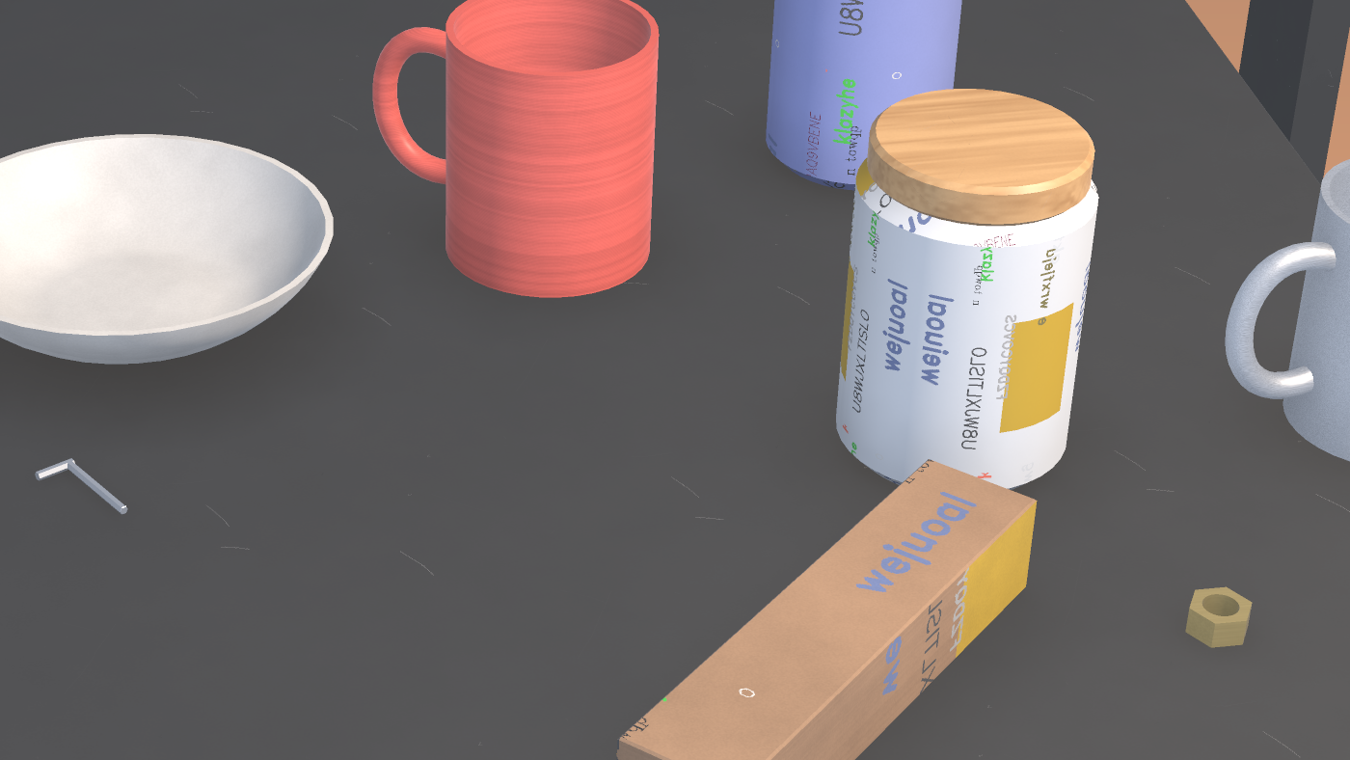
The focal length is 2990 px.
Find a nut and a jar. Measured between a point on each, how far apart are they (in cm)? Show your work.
Nut: pixel (1218, 617), depth ≈ 99.0 cm
Jar: pixel (966, 286), depth ≈ 101.1 cm
Gap across the image ≈ 13.7 cm
Depth gap = 101.1 - 99.0 = 2.1 cm
Total distance = √(gap across the image² + depth gap²) = √(13.7² + 2.1²) = 13.9 cm
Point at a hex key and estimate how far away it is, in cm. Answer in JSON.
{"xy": [85, 479], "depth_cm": 104.5}
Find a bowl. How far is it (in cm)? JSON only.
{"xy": [150, 245], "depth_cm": 118.3}
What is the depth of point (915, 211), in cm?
101.0
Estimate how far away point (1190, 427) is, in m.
1.108
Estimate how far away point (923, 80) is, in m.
1.230
